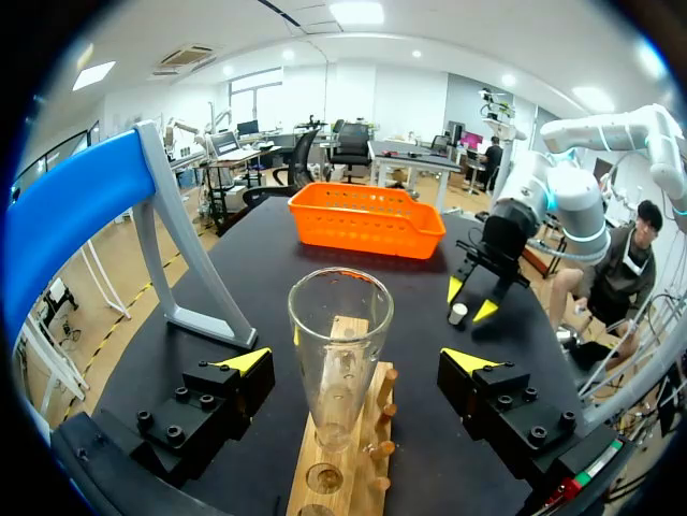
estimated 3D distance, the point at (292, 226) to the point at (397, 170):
3.62 m
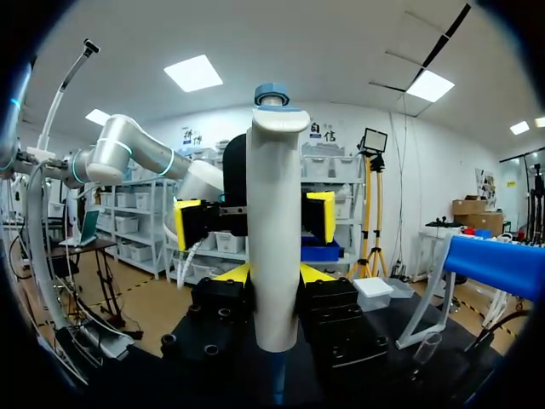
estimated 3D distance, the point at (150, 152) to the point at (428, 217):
3.29 m
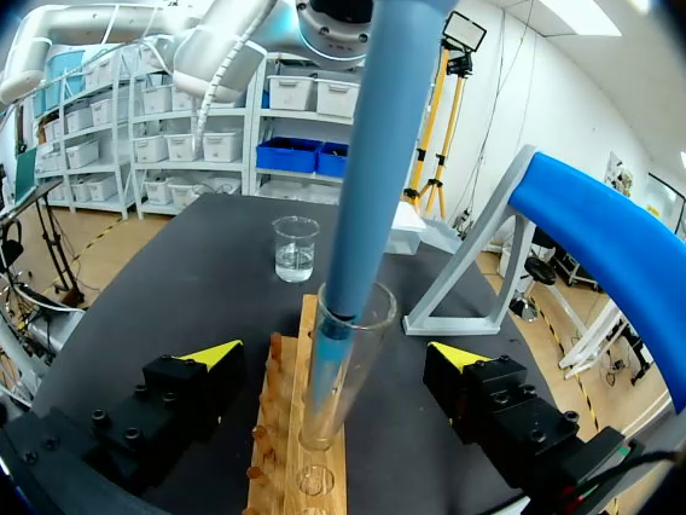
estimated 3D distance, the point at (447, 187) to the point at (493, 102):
1.03 m
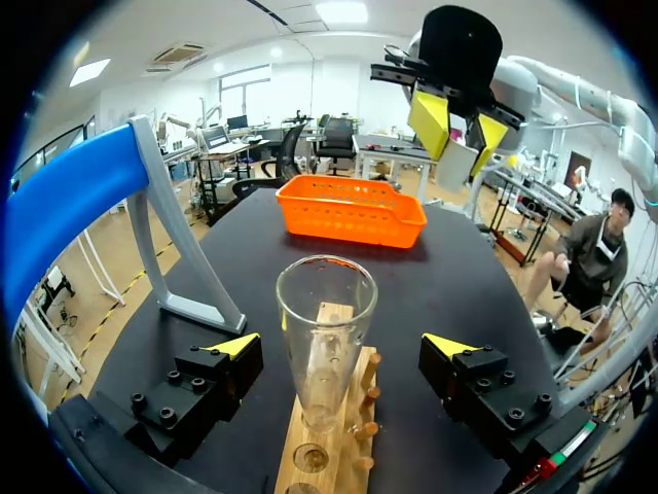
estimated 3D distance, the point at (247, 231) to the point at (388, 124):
5.00 m
